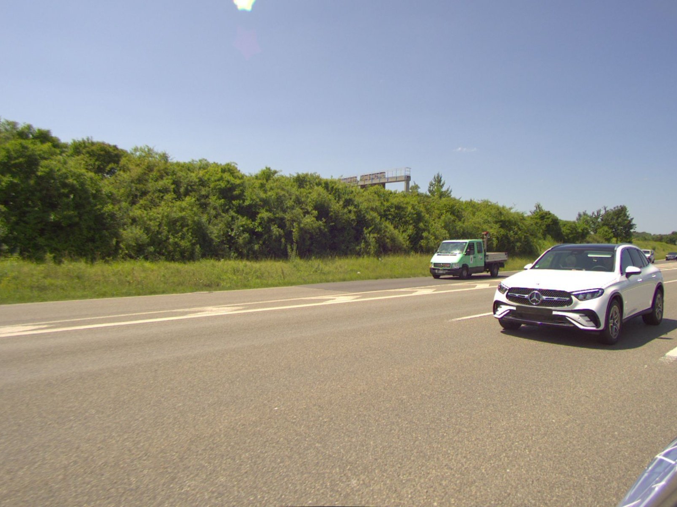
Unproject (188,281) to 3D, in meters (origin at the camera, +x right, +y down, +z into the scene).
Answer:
(-6.33, 1.13, 17.66)

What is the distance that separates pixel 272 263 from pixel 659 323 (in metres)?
17.3

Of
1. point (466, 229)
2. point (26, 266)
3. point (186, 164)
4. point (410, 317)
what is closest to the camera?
point (410, 317)

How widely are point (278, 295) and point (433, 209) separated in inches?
1209

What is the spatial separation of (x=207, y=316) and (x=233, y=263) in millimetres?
11705

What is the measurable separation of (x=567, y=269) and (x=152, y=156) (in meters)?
23.9

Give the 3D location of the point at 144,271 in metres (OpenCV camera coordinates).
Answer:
(-8.19, 0.71, 17.59)

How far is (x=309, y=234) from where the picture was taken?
27.4 m

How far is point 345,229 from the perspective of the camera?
1167 inches

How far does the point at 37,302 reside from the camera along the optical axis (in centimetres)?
1131

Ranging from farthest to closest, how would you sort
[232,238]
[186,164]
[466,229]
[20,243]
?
[466,229] → [186,164] → [232,238] → [20,243]

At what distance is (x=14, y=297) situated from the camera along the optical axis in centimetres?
1161

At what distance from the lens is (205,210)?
24135 millimetres

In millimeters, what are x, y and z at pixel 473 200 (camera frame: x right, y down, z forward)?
(14545, -5466, 45381)

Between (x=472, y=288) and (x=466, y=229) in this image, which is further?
(x=466, y=229)

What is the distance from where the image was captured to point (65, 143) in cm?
2227

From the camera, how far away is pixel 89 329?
7.63 m

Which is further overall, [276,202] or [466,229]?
[466,229]

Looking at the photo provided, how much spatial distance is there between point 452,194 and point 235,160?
2582 centimetres

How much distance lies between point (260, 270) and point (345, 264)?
21.6 ft

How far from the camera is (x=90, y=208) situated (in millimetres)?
18498

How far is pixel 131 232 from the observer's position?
63.9 ft

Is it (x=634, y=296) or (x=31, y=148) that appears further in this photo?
(x=31, y=148)
